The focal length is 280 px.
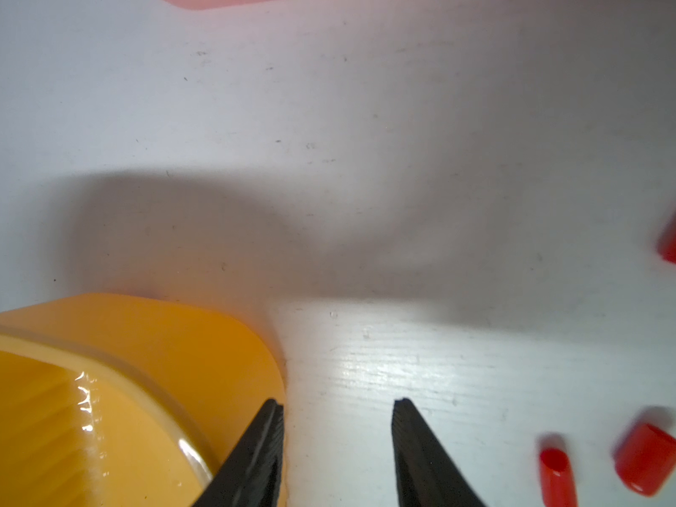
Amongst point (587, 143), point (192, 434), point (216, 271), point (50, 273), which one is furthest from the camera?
point (50, 273)

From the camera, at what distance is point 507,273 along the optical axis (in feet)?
0.37

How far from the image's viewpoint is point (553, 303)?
0.360 ft

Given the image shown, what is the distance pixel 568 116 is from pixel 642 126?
0.072ft

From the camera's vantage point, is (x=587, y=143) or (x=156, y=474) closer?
(x=587, y=143)

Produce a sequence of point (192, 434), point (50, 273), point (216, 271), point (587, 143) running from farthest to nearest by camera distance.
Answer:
1. point (50, 273)
2. point (216, 271)
3. point (587, 143)
4. point (192, 434)

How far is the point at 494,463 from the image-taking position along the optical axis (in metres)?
0.13

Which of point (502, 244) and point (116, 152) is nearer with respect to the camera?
point (502, 244)

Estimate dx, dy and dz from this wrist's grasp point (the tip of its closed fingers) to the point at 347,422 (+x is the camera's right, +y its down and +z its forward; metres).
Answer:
(0.006, 0.027, 0.044)

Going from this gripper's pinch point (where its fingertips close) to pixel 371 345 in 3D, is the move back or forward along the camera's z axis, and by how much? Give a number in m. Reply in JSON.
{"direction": "forward", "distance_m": 0.034}

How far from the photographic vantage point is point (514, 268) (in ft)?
0.36

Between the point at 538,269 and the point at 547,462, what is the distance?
0.242ft

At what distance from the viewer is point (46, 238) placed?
16.2 centimetres

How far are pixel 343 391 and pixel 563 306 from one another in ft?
0.32

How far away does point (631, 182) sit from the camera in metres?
0.10

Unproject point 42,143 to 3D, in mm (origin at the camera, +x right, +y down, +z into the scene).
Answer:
(-161, -56, 151)

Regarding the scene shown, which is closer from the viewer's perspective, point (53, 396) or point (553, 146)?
point (553, 146)

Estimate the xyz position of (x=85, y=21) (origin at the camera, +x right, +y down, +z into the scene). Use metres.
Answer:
(-0.121, -0.103, 0.133)

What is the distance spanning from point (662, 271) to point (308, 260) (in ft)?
0.42

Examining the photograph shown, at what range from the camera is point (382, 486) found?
141 millimetres

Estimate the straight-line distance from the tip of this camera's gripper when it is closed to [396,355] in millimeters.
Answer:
43

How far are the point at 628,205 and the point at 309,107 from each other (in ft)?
0.39

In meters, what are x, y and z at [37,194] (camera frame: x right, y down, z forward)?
(-0.171, -0.032, 0.158)

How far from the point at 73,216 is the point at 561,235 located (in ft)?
0.77

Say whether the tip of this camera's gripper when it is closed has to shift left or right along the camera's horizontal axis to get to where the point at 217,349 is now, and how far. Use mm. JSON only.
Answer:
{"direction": "left", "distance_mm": 47}

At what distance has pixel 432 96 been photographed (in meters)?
0.11

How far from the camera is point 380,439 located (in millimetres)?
137
